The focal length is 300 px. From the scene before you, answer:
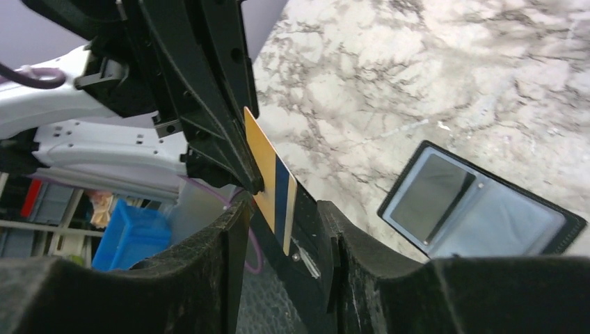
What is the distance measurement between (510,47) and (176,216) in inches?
30.18

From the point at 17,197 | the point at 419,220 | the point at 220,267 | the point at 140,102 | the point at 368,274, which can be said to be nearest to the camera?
the point at 368,274

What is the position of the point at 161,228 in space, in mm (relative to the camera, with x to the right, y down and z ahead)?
(-348, 152, 768)

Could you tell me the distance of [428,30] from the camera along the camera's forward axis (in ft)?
1.25

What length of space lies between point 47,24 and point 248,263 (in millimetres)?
553

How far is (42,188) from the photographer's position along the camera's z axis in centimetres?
203.4

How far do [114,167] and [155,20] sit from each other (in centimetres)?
64.9

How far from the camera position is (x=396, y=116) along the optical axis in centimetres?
38.2

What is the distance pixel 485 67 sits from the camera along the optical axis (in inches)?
12.54

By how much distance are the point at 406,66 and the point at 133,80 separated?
12.59 inches

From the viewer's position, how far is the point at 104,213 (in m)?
2.27

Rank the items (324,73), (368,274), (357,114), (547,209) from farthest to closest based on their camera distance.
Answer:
(324,73) → (357,114) → (547,209) → (368,274)

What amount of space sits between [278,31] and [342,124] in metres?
0.33

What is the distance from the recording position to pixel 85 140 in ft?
1.36

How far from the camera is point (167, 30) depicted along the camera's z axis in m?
0.16

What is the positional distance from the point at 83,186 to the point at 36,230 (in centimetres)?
205.8

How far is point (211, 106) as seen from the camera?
0.562ft

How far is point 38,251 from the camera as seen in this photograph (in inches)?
84.25

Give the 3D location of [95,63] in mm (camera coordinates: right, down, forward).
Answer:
(-192, -100, 283)

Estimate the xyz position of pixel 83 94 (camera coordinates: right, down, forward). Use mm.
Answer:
(-209, -73, 292)

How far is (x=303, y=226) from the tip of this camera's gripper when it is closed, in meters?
0.31

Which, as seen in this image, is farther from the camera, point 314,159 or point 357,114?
point 314,159

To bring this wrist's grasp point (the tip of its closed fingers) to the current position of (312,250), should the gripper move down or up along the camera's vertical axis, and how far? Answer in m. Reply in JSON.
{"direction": "down", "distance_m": 0.096}

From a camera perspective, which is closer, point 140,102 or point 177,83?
point 177,83

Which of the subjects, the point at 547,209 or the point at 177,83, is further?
the point at 547,209

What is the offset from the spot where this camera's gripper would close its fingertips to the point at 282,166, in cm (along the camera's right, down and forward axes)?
(0.0, -1.9, -0.7)

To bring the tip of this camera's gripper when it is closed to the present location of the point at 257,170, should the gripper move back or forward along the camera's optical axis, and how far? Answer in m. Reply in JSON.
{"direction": "forward", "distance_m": 0.023}
